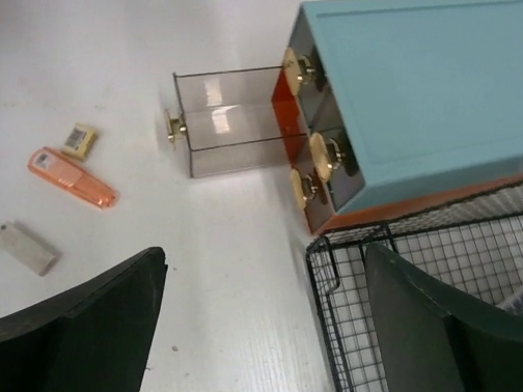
- Suppose the gripper grabbed at its current spot and missed the bottle at [47, 163]; from the camera's view, was the bottle at [47, 163] to the right or left of the miss?
- Left.
- To drag the bottle at [47, 163] toward the middle of the image, which side of it do you hold, left or right?
- Right.
